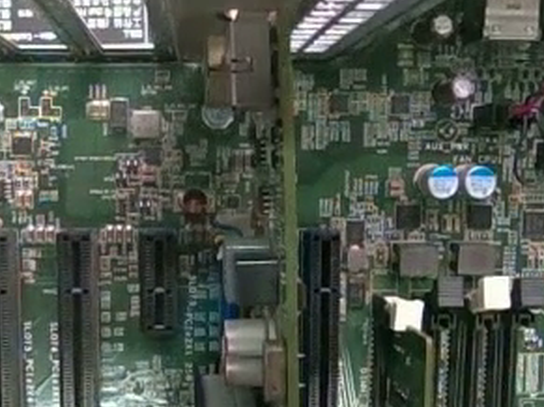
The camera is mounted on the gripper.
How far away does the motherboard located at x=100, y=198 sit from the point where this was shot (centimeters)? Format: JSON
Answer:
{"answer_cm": 18.4}
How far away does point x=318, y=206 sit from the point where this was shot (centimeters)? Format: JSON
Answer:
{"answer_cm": 19.2}
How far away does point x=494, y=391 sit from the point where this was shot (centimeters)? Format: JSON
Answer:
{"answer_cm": 19.8}
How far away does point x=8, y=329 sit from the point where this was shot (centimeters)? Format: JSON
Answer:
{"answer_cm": 18.1}
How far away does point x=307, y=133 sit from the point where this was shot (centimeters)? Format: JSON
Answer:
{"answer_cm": 19.0}
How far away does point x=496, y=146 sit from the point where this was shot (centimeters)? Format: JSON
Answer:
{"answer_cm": 19.6}
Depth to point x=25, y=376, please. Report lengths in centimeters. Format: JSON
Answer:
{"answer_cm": 18.3}
